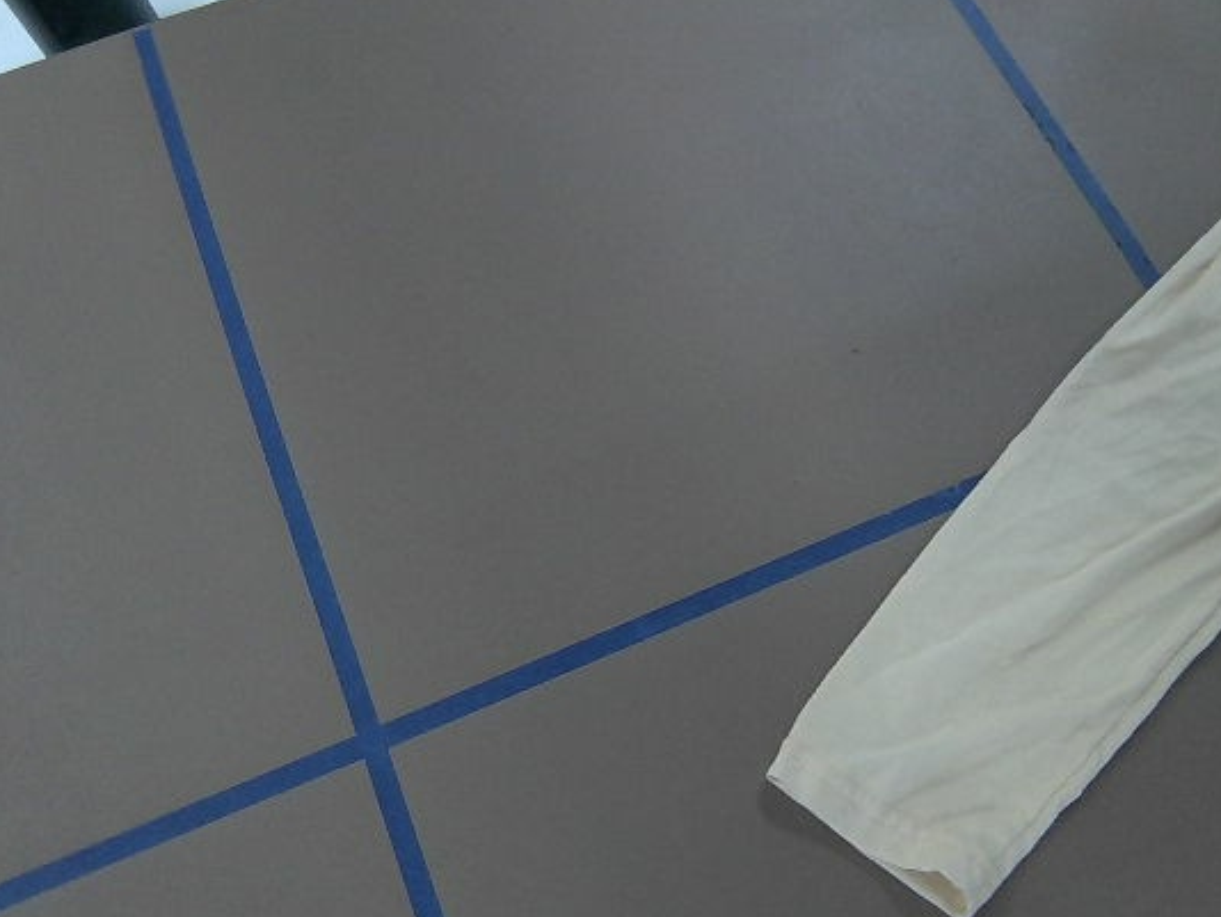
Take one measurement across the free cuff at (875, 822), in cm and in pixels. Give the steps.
Physical size ≈ 9.1 cm
Endpoints: (780, 753), (984, 901)
Size in pixels = √((984 − 780)² + (901 − 753)²) = 252 px
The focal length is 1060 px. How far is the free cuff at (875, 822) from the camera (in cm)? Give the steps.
Distance from the camera = focal length × physical size / size in pixels = 1060 × 9.1 / 252 = 38.3 cm
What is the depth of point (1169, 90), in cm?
52.9
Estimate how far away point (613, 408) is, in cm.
47.5
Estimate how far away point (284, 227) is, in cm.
50.9
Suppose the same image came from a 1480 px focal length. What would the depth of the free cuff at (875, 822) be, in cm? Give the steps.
Distance from the camera = focal length × physical size / size in pixels = 1480 × 9.1 / 252 = 53.4 cm
